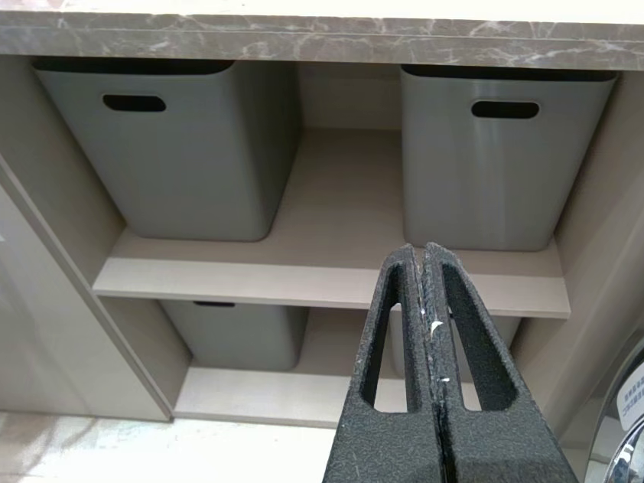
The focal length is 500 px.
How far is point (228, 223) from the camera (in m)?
0.761
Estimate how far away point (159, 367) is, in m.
0.954
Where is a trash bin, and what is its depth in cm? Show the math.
Position in the image: (497, 123)
Endpoints: (403, 155), (581, 161)
Size in pixels = sqrt((581 - 403)^2 + (161 - 155)^2) = 178 px
Real size ≈ 22.9 cm
Distance = focal length * real size / size in pixels = 500 * 22.9 / 178 = 64.3 cm
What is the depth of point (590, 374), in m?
0.725
